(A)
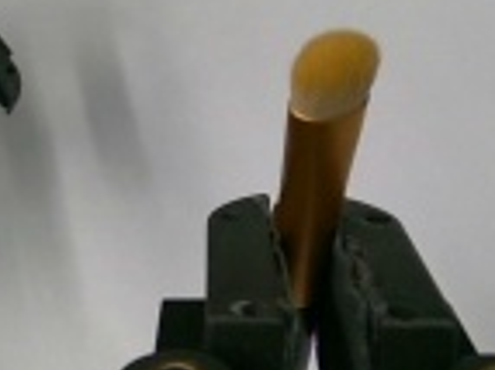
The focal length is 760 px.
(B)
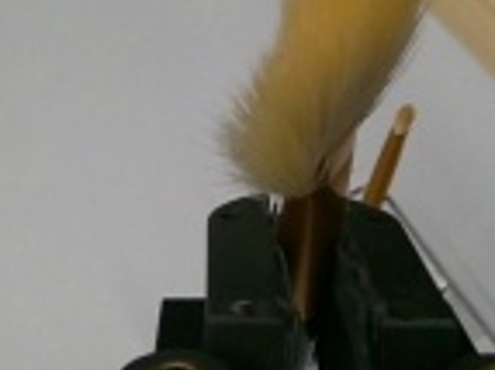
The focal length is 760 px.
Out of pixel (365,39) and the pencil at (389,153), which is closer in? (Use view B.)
pixel (365,39)

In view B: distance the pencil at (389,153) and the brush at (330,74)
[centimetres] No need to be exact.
16

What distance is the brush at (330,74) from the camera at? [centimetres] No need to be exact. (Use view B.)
9

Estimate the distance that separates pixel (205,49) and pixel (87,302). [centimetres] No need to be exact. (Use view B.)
16

